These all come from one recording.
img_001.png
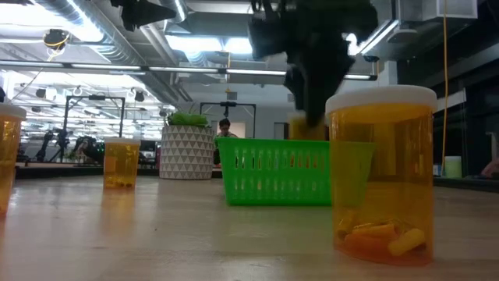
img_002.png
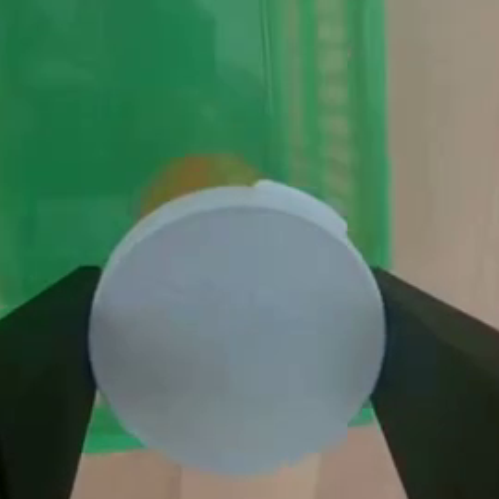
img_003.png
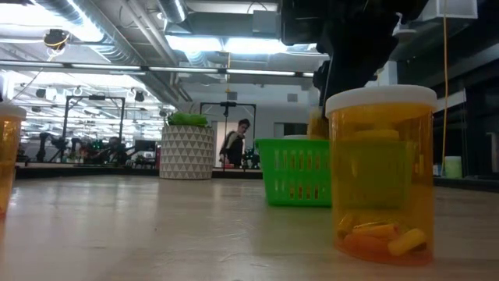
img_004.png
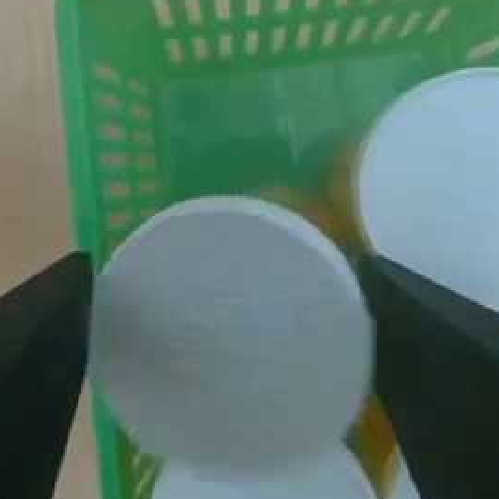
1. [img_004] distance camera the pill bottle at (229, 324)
~8.8 centimetres.
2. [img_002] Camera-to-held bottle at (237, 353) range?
~8.9 centimetres.
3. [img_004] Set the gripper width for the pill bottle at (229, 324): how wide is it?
~4.2 centimetres.
